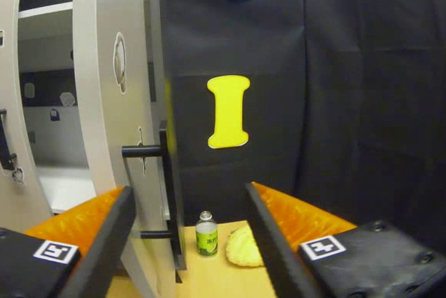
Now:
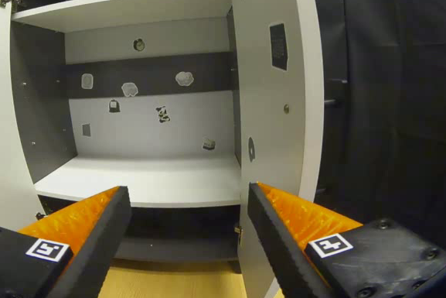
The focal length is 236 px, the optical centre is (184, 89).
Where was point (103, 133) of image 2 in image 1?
[46, 140]
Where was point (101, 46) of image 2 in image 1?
[41, 55]
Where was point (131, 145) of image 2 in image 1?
[70, 152]
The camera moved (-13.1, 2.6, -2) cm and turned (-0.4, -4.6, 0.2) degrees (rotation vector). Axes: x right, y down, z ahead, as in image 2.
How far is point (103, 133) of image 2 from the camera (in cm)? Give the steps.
Same point in image 1: (46, 140)
Lens distortion: too large to triangulate
Depth by eye ~ 65.6 cm
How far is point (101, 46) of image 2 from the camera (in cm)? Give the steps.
Same point in image 1: (41, 55)
Lens distortion: too large to triangulate
Depth by eye ~ 62.3 cm
